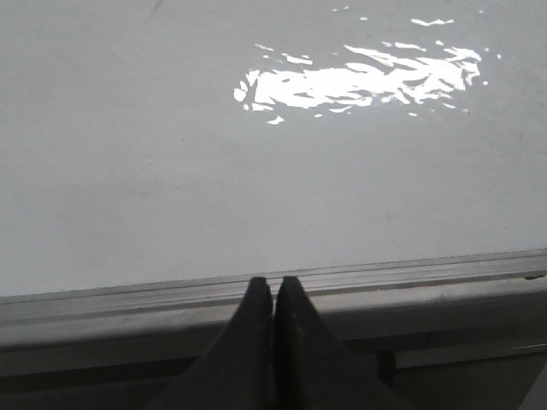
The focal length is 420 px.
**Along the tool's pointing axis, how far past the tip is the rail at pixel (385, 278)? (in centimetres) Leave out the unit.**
4.9

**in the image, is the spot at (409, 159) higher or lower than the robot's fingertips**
higher

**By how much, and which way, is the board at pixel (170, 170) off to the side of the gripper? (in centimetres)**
4.2 left

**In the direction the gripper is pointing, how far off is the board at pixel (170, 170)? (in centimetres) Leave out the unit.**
7.1

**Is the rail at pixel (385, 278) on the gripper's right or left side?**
right

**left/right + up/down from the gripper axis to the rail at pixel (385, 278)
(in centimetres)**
4.6 right / 2.2 down

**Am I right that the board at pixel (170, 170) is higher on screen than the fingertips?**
yes

